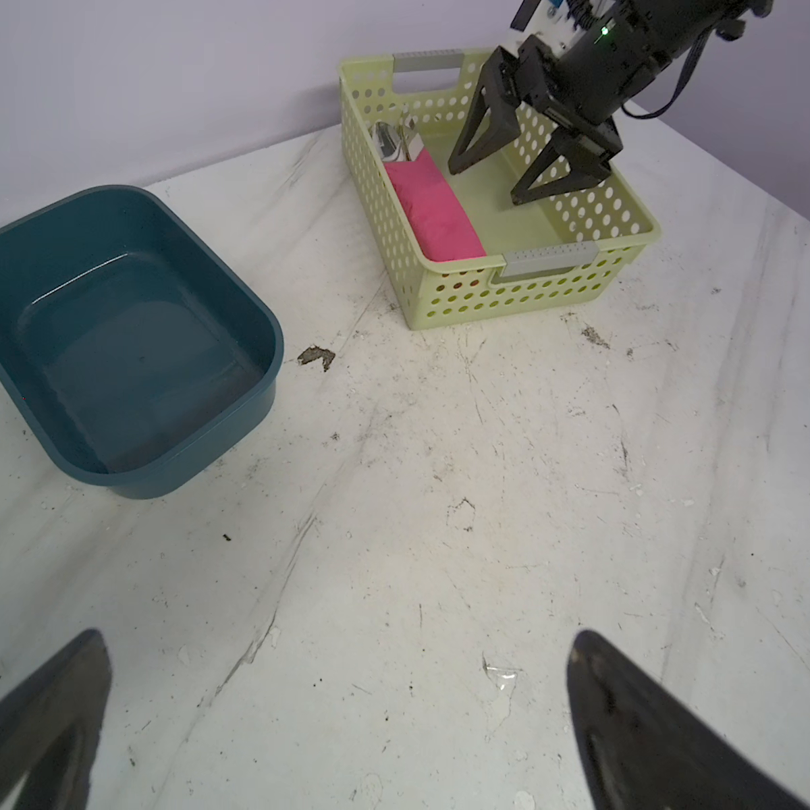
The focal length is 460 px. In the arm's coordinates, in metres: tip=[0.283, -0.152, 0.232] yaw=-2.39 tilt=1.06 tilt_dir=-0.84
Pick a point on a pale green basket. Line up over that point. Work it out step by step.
Pale green basket: at (514, 294)
Where the gripper would land: (328, 704)
Error right in the image ≈ 0.157 m
Error up in the image ≈ 0.273 m
Image right, in the arm's axes = (cos(yaw), sin(yaw)) = (cos(-2.39), sin(-2.39)) = (-0.731, -0.683)
Image up, in the arm's axes = (-sin(yaw), cos(yaw)) = (0.683, -0.731)
Move = error right × image right + error up × image up = 0.157 × (-0.731, -0.683) + 0.273 × (0.683, -0.731) = (0.072, -0.307) m
Target = tip + move = (0.283, -0.152) + (0.072, -0.307) = (0.355, -0.459) m
Length of the move = √(0.072² + (-0.307)²) = 0.315 m
Lined up before moving (within 0.02 m)? 0.315 ≥ 0.02, so no
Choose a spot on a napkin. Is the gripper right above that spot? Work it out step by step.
Napkin: at (437, 213)
Where the gripper would land: (328, 704)
Error right in the image ≈ 0.105 m
Error up in the image ≈ 0.382 m
Image right, in the arm's axes = (cos(yaw), sin(yaw)) = (cos(-2.39), sin(-2.39)) = (-0.731, -0.683)
Image up, in the arm's axes = (-sin(yaw), cos(yaw)) = (0.683, -0.731)
Move = error right × image right + error up × image up = 0.105 × (-0.731, -0.683) + 0.382 × (0.683, -0.731) = (0.184, -0.351) m
Target = tip + move = (0.283, -0.152) + (0.184, -0.351) = (0.467, -0.503) m
Length of the move = √(0.184² + (-0.351)²) = 0.396 m
Lined up (within 0.02 m)? 0.396 ≥ 0.02, so no
